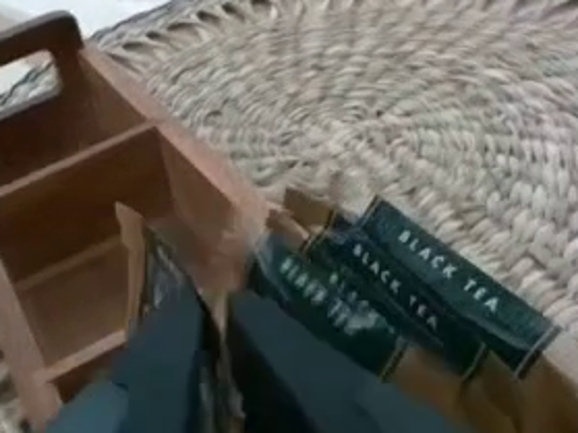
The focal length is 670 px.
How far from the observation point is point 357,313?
124 millimetres

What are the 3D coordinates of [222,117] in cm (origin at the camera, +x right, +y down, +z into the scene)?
(-3.1, -4.6, 30.8)

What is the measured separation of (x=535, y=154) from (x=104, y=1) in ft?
0.985

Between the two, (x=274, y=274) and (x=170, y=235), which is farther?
(x=170, y=235)

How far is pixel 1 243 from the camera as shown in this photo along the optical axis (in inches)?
7.96

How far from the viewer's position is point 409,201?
0.251 m

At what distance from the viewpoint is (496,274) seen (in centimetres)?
22.5

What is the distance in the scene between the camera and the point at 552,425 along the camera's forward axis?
109 mm

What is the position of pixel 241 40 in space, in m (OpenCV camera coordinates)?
(-0.027, -0.095, 0.362)

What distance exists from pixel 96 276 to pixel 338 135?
11.8cm

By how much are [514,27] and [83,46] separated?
20.2 centimetres

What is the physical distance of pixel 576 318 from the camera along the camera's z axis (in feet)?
0.695

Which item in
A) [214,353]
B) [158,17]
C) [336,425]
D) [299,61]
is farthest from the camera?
[158,17]

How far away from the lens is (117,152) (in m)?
0.212

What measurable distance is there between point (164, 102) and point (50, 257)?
127 mm

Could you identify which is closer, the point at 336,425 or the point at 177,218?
the point at 336,425

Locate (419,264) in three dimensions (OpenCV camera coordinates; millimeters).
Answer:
(23, 9, 133)

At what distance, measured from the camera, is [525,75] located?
307mm

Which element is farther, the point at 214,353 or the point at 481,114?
the point at 481,114

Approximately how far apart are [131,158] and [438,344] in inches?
5.09

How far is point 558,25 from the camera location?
1.108 feet

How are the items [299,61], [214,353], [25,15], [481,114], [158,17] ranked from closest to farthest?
[214,353] → [481,114] → [299,61] → [158,17] → [25,15]

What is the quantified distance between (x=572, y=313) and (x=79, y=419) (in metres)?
0.179
